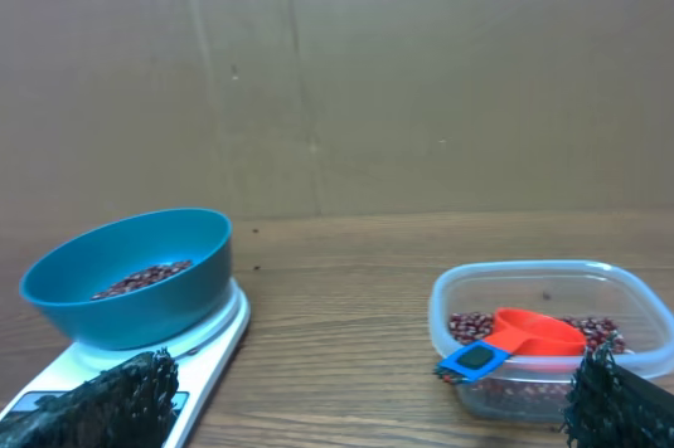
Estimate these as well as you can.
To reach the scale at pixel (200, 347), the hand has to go left.
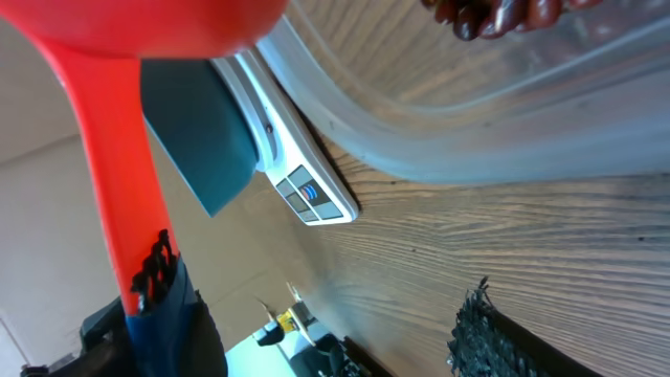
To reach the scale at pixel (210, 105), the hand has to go left.
